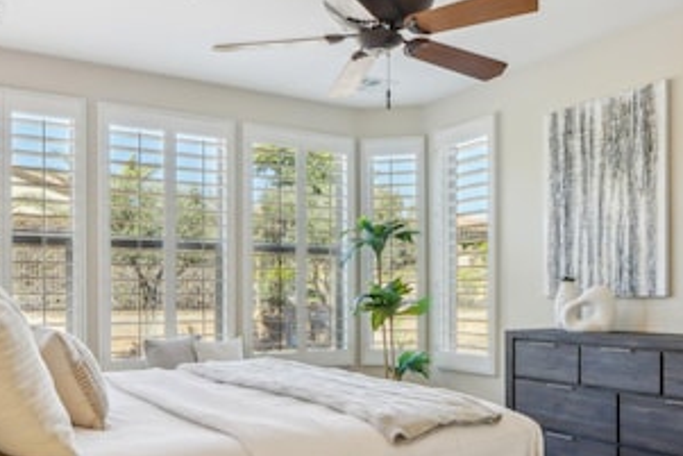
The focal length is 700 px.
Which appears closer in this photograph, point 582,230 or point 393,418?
point 393,418

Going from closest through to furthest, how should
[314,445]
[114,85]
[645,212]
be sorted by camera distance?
[314,445] → [645,212] → [114,85]

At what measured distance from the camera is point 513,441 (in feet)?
6.97

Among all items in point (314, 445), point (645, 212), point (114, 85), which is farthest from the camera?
point (114, 85)

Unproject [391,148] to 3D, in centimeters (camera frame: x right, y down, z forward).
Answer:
(44, -66, 604)

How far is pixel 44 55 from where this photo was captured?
16.1 ft

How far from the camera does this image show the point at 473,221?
548 centimetres

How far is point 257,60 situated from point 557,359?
2.83 metres

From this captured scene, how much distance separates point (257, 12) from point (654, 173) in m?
2.50

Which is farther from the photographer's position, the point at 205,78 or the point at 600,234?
the point at 205,78

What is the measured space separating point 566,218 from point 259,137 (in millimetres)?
2462

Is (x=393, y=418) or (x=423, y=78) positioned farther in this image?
(x=423, y=78)

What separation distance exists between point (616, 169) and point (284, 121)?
2669mm

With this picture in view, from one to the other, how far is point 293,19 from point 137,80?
1.54 m

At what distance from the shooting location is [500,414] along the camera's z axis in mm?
2206

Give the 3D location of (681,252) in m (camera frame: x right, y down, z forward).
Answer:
(1.96, 0.15, 3.91)

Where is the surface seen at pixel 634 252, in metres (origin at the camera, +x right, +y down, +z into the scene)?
(1.78, 0.16, 4.14)

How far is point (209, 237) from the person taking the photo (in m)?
5.38

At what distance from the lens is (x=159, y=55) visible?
16.2 ft

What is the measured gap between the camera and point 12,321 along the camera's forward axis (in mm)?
1860

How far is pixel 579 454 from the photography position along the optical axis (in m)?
3.82

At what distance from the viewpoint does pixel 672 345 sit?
3.35 m

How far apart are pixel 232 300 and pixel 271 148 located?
126 centimetres
